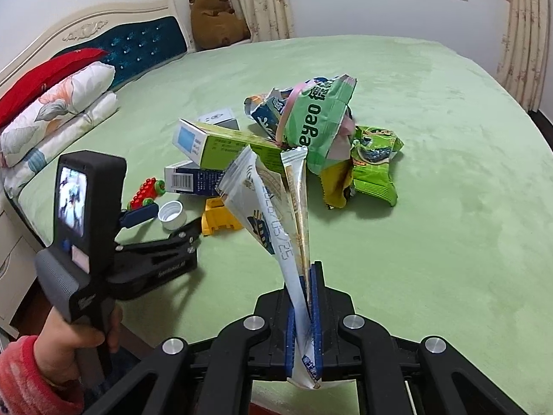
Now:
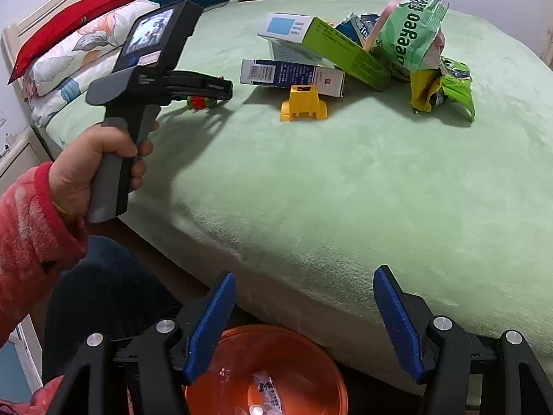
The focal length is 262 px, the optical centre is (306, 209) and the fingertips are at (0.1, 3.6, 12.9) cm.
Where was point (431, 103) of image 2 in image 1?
[345, 196]
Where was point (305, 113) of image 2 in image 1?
[223, 225]
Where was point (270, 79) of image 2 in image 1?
[191, 188]
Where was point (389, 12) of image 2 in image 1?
[293, 102]
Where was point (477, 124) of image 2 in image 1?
[399, 209]
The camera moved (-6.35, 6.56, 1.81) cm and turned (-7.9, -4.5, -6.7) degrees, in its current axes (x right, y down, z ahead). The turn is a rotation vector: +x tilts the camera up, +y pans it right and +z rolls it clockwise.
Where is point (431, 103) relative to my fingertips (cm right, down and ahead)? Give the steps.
Match in image 1: (345, 196)
Lens distortion: too large to triangulate
Depth: about 22.5 cm
Right of the camera: about 12.5 cm
Down from the camera: about -10.6 cm
Offset = (right, down, depth) - fingertips = (12.5, -10.6, 22.5) - (0.1, 3.6, 12.9) = (12.4, -14.2, 9.6) cm
Would closing now pinch that exact spot? no
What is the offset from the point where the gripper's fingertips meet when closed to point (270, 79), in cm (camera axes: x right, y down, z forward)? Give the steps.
Match in image 1: (191, 188)
Lens distortion: too large to triangulate
Depth: about 25.6 cm
Right of the camera: about -3.8 cm
Down from the camera: about -13.9 cm
Offset = (right, down, depth) - fingertips = (-3.8, -13.9, 25.6) - (0.1, 3.6, 12.9) = (-3.9, -17.5, 12.7) cm
Would closing now pinch that exact spot? no
